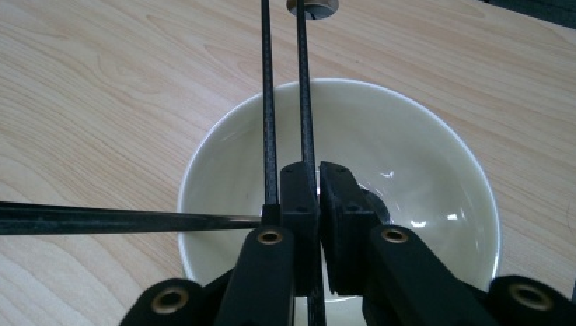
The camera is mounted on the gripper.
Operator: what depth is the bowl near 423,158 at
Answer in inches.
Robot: Approximately 5.6 in.
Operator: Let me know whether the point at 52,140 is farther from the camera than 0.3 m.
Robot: Nope.
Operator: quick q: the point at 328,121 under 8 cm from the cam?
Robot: Nope.
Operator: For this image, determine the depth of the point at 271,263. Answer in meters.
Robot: Approximately 0.062 m.
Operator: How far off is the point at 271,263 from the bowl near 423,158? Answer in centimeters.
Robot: Approximately 10.8 cm.
